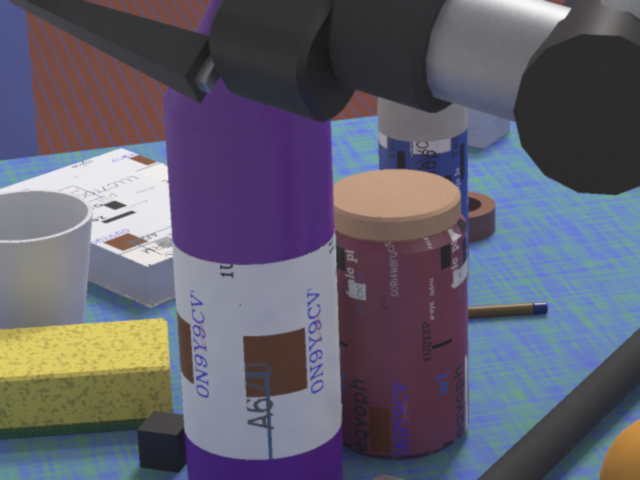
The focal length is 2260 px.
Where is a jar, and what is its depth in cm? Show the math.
Position in the image: (401, 313)
Edge pixels: (398, 169), (408, 458)
Apparent span = sqrt((408 - 398)^2 + (458 - 169)^2) = 289 px
Actual span ≈ 16.6 cm
Distance from the camera = focal length * actual span / apparent span = 2260 * 16.6 / 289 = 129.8 cm
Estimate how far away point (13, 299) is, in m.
1.409
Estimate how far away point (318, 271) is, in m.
1.196
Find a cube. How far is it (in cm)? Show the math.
Position in the image: (162, 442)
Edge pixels: (159, 412), (163, 470)
Apparent span = sqrt((163 - 159)^2 + (470 - 412)^2) = 58 px
Actual span ≈ 3.5 cm
Distance from the camera = focal length * actual span / apparent span = 2260 * 3.5 / 58 = 136.4 cm
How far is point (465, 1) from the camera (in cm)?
90.6
